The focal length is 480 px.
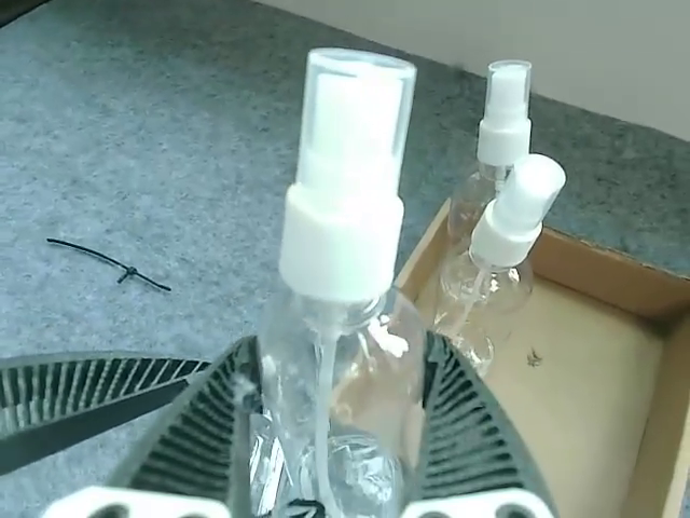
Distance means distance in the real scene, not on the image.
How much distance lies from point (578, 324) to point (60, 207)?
0.372 metres

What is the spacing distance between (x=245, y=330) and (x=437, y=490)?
0.772 feet

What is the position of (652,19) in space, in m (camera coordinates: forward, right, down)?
(0.329, 0.201, -0.163)

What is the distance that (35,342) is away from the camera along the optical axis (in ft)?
0.997

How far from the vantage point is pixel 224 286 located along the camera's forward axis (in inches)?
12.59

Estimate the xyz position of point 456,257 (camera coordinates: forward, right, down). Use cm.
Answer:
(21.5, 4.4, -0.1)

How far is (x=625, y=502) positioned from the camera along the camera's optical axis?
0.235 metres

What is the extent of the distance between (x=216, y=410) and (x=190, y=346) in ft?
0.716

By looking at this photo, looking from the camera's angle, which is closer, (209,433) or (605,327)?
(209,433)

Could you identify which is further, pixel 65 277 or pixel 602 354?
pixel 65 277

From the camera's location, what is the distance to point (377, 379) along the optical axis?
0.101m

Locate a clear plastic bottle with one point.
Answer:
(350,324)

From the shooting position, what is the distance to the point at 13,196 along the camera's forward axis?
37.7 centimetres

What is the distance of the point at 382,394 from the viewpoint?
0.103 metres

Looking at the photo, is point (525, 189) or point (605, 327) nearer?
point (525, 189)

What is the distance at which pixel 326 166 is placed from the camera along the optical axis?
77 millimetres

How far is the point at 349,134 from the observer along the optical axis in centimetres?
7.3

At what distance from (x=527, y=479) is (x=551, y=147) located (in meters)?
0.344
